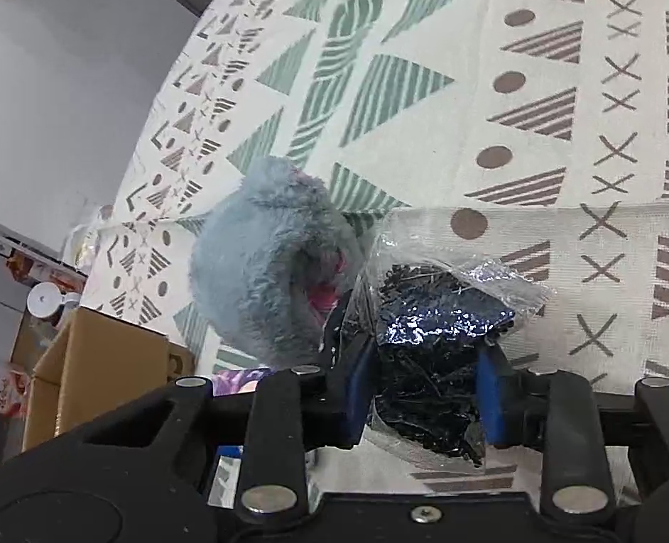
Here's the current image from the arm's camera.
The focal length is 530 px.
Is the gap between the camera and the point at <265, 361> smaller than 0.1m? no
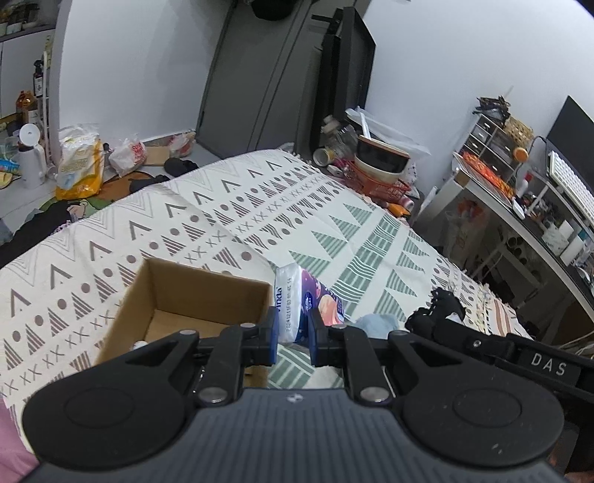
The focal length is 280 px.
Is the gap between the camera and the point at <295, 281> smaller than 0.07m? no
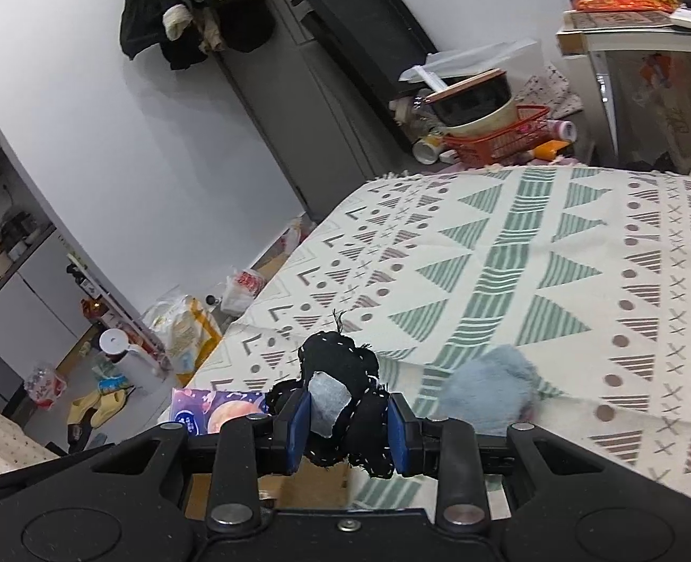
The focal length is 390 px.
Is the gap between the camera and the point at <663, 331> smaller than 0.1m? no
